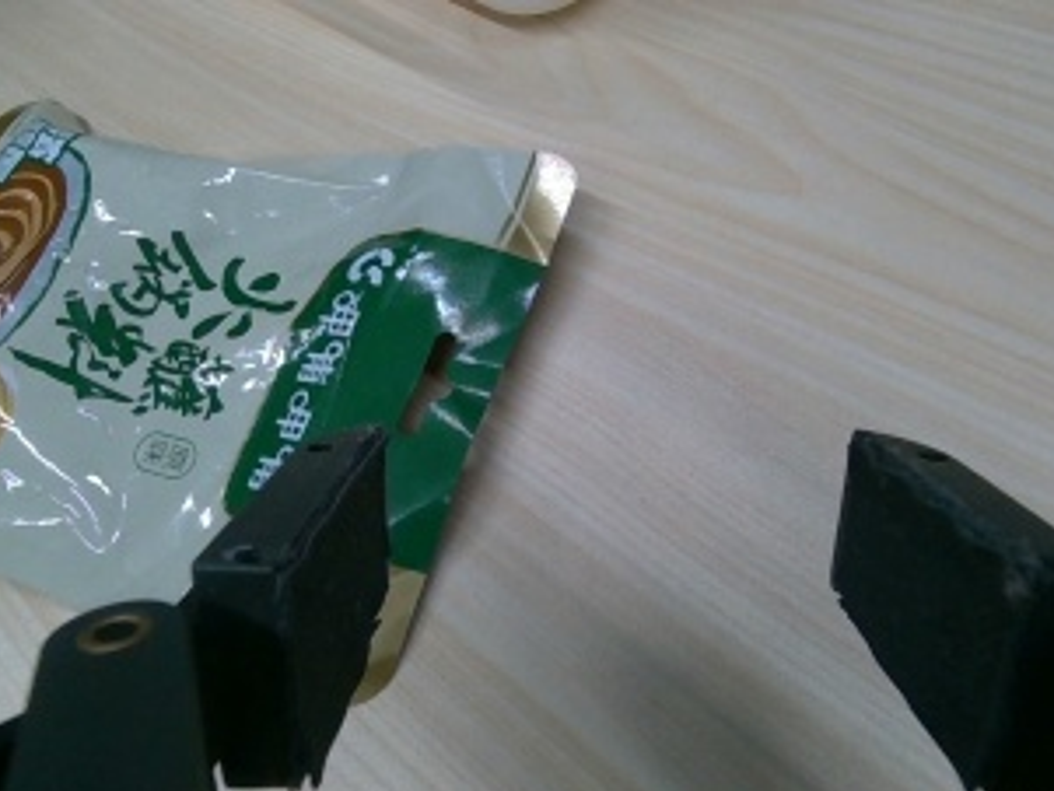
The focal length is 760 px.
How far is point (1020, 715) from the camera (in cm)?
6.8
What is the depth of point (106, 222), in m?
0.186
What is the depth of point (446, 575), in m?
0.151
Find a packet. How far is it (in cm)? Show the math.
Location: (155, 313)
Edges: (68, 603), (233, 164)
Size in pixels = √((233 − 68)² + (603 − 164)²) = 469 px
Real size ≈ 11.1 cm
Depth = focal length × real size ÷ size in pixels = 760 × 11.1 ÷ 469 = 18.0 cm
